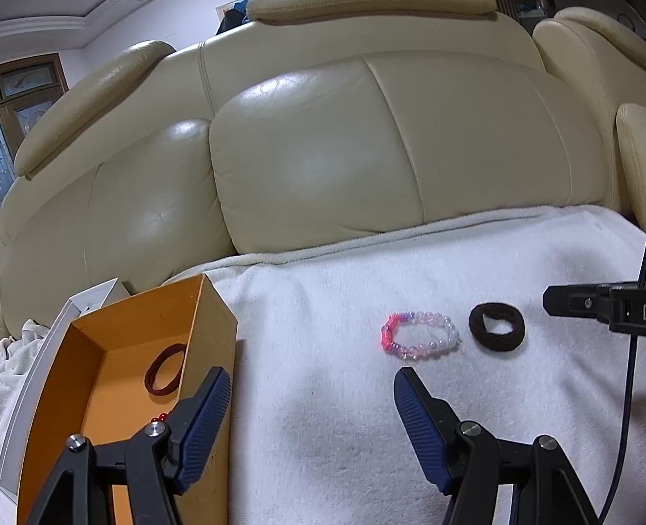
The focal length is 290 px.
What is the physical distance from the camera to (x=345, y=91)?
324 millimetres

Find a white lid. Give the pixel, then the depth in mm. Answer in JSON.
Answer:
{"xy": [89, 299], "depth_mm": 344}

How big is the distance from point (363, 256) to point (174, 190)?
0.279 meters

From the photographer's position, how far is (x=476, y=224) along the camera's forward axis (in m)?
0.319

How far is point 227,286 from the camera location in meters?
0.325

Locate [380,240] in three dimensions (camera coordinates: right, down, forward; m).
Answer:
(0.066, -0.025, 0.326)

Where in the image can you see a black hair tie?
[497,327]

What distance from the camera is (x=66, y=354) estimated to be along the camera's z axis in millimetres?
204

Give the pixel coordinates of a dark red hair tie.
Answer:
[165, 369]

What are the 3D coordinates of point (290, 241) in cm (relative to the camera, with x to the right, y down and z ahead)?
(-3.9, -2.5, 34.9)

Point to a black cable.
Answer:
(627, 397)

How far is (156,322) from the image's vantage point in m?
0.240

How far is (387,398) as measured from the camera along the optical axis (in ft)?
0.554

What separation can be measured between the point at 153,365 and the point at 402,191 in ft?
1.036

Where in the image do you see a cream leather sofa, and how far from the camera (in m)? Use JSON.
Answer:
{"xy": [358, 153], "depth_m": 0.318}

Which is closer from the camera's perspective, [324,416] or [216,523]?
[216,523]

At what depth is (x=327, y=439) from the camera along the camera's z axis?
155 mm

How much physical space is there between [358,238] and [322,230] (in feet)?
0.138

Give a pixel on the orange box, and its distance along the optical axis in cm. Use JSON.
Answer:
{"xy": [212, 322], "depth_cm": 19.9}

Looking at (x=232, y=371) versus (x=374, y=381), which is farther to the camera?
(x=232, y=371)

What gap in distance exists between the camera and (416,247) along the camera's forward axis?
0.304m

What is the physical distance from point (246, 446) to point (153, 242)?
12.40 inches

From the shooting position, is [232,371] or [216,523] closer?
[216,523]
